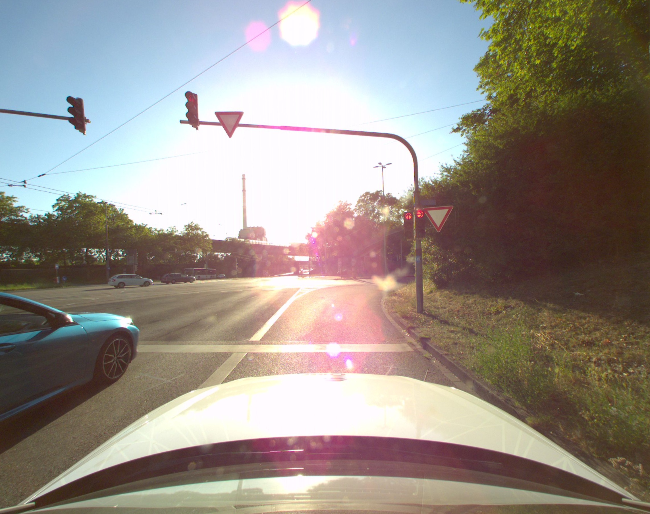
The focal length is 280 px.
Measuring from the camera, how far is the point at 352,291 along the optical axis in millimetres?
17307

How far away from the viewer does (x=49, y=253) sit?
52.7 meters

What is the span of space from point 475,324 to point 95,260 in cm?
7025

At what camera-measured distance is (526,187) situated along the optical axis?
837cm

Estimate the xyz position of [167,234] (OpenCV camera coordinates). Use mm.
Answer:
(-41723, -5803, 72302)

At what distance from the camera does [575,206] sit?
7.26m

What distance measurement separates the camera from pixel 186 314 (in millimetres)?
9700

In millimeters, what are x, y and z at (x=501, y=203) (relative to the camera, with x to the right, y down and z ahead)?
(5584, -1651, 8941)

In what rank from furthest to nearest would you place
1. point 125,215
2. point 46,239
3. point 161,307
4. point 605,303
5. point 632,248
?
point 125,215 > point 46,239 > point 161,307 > point 632,248 > point 605,303

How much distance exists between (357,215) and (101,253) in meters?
62.3

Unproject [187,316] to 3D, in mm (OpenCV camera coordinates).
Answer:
(-4698, 1999, 9200)

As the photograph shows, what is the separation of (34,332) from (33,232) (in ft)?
275

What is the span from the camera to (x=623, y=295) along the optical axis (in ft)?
16.9

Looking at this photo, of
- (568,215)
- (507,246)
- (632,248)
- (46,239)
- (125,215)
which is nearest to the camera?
(632,248)

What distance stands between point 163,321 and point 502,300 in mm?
9567

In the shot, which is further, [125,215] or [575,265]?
[125,215]

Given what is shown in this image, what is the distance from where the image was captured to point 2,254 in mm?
48408

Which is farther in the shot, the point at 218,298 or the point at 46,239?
the point at 46,239

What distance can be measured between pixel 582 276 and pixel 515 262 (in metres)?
1.95

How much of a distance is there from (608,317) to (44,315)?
320 inches

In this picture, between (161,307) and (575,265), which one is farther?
(161,307)

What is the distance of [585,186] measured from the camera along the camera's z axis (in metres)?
7.70

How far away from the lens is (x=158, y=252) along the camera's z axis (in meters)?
63.5
